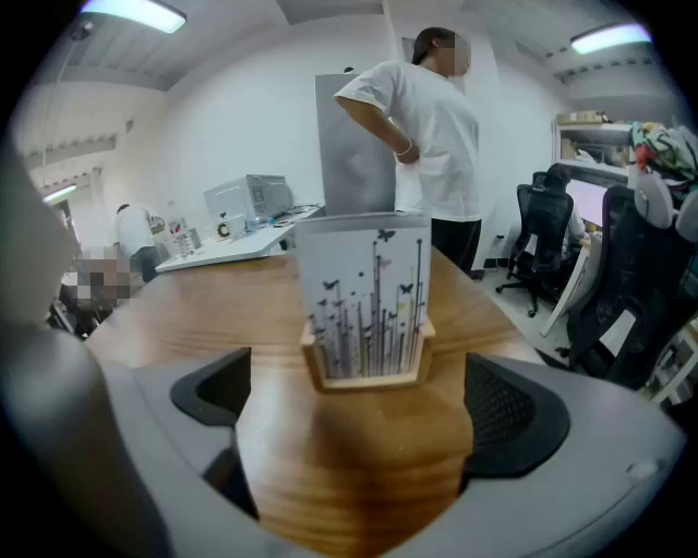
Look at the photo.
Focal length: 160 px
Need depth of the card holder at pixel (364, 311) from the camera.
Roughly 4.3 inches from the viewpoint.
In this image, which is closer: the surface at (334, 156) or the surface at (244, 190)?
Going with the surface at (244, 190).
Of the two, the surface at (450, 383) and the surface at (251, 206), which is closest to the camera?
It looks like the surface at (450, 383) is nearer.
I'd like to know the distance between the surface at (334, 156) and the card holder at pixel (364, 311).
I'd say 35.6 inches.
